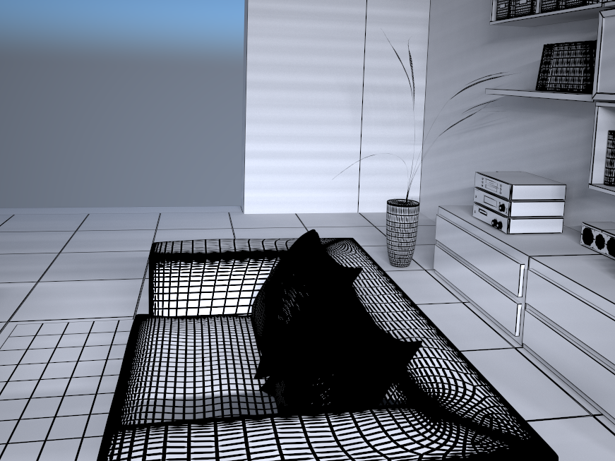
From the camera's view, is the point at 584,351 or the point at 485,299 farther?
the point at 485,299

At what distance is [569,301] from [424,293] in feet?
3.98

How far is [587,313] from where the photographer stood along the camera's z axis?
8.21ft

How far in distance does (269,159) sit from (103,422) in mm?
3504

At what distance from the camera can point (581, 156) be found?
3.40 metres

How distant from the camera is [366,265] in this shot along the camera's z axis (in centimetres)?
240

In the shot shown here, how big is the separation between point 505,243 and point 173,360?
5.97 ft

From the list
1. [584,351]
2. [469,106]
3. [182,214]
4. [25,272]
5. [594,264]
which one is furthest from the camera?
[182,214]

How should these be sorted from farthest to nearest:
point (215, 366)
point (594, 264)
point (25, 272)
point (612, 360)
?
point (25, 272)
point (594, 264)
point (612, 360)
point (215, 366)

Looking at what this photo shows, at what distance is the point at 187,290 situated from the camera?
2.53 metres

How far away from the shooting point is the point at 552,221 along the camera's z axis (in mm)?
3358

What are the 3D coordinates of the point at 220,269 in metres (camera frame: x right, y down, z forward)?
(-0.35, 0.15, 2.53)

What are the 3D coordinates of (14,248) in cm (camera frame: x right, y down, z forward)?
(-204, 11, 444)

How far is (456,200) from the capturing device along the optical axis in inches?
201

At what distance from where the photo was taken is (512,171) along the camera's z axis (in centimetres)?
403

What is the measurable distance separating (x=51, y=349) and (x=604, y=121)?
2731 mm

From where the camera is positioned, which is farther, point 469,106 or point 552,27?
point 469,106

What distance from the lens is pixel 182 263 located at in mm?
2498

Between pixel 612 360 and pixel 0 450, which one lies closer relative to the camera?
pixel 0 450

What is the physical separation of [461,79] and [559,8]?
1.84 metres

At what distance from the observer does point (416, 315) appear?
194 cm

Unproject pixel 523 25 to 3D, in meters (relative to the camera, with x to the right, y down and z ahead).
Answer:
(1.35, -1.27, 3.72)

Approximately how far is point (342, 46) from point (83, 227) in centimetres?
268
